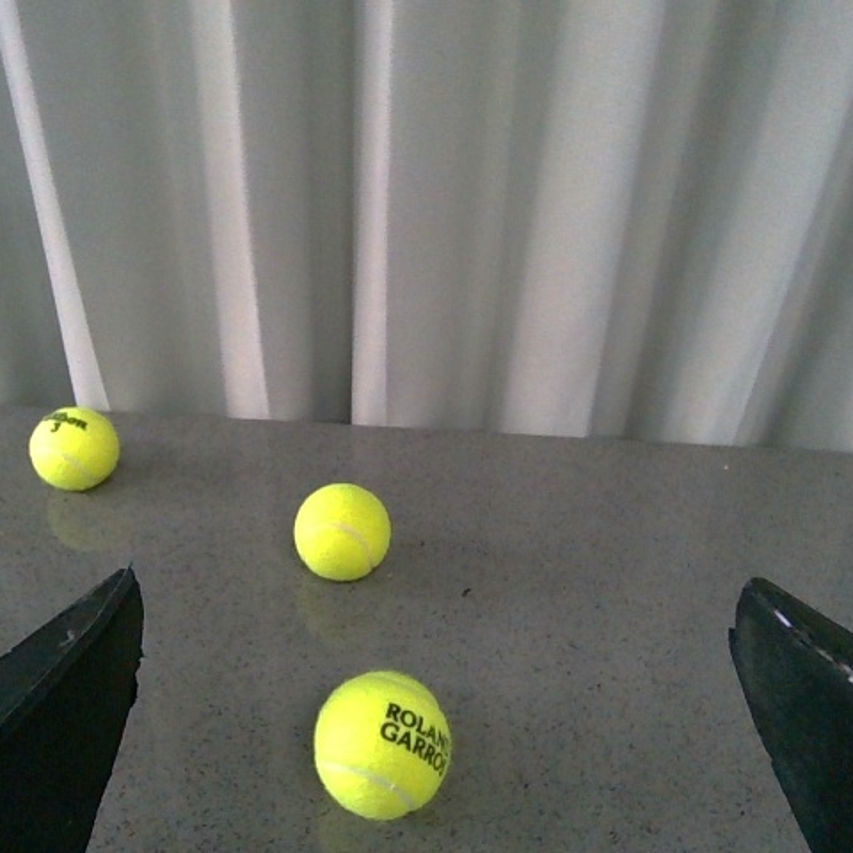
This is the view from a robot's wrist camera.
1. What is the separation between the fingertips and the tennis ball located at 381,741? Report lengths in cm.
~25.2 cm
